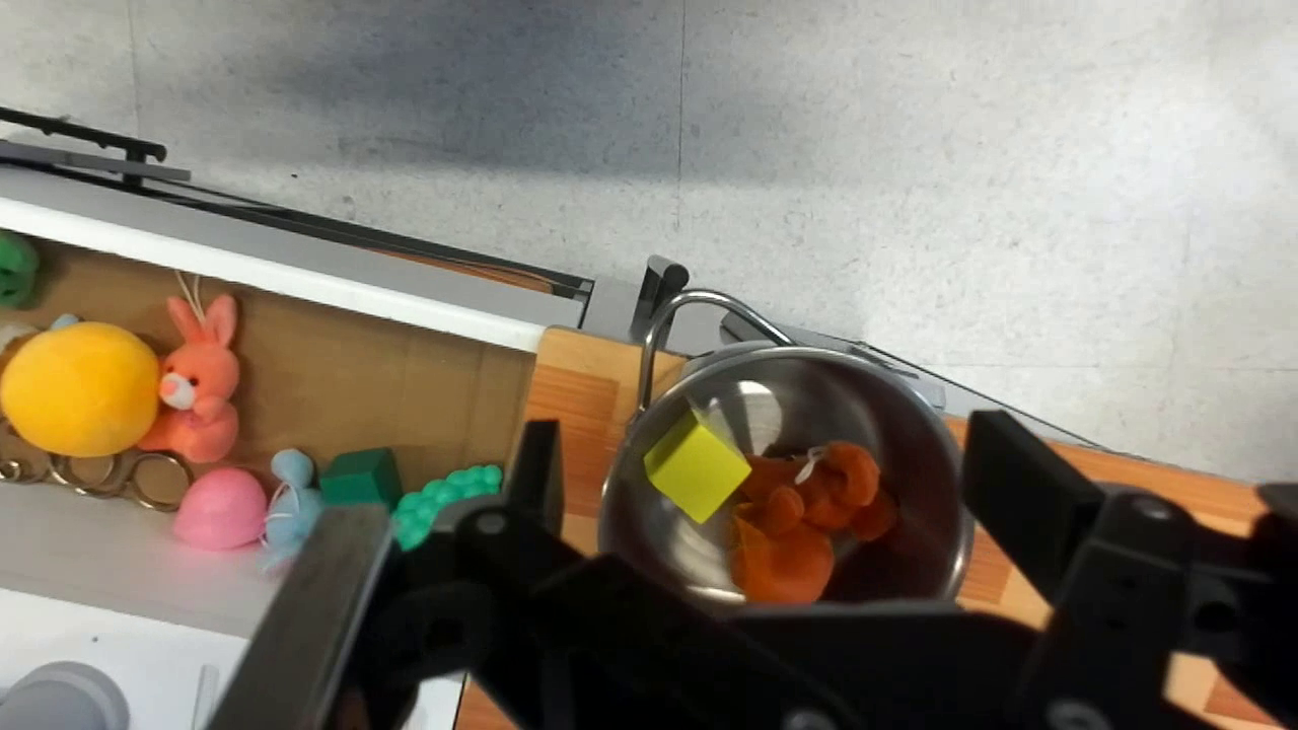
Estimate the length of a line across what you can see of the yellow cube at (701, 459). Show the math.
True span: about 3.2 cm
Endpoints: (668, 497), (721, 438)
Span in the image = sqrt((721 - 668)^2 + (497 - 438)^2) = 79 px
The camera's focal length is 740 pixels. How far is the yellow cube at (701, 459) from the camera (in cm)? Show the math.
Depth = focal length * true span / span in the image = 740 * 3.2 / 79 = 30.0 cm
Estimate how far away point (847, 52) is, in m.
0.846
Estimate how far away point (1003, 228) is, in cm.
88.8
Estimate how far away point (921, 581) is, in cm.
27.0
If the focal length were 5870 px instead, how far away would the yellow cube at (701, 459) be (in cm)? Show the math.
Depth = focal length * true span / span in the image = 5870 * 3.2 / 79 = 237.8 cm
